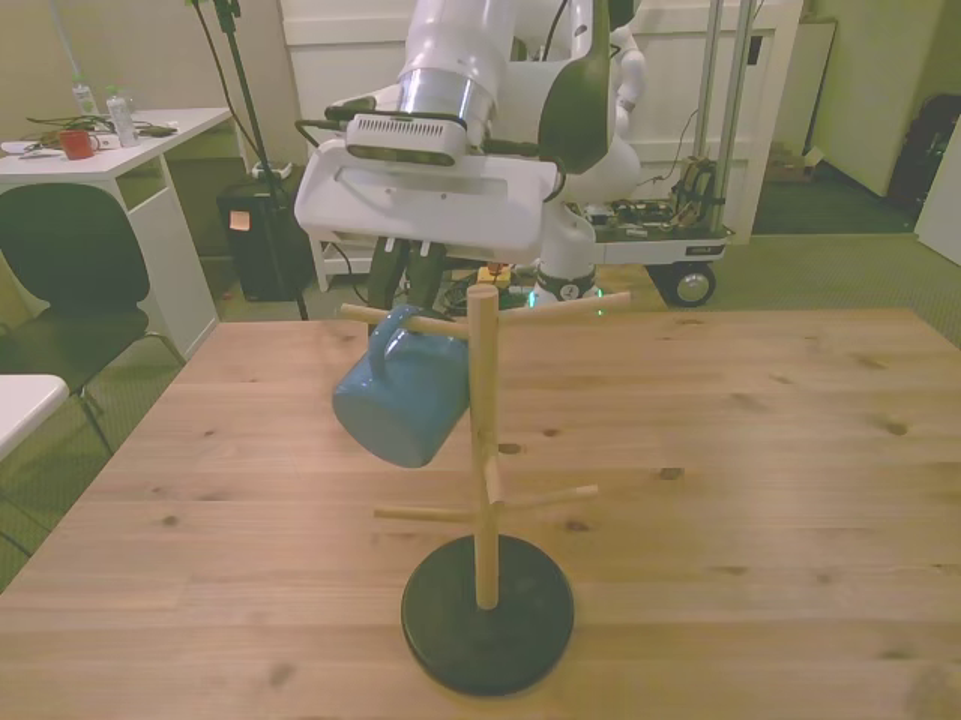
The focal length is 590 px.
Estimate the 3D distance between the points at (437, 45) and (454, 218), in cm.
13.8
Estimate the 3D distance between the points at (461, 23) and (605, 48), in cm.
17.6
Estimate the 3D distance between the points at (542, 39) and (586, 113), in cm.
22.1
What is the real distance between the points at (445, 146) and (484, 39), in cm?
9.2
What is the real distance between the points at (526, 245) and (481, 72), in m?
0.15
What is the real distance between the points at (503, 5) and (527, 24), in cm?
21.4
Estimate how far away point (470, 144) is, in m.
0.46
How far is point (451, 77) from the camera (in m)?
0.45
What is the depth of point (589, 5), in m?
0.60
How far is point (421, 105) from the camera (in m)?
0.44
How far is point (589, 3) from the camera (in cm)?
59.9
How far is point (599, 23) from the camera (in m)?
0.58
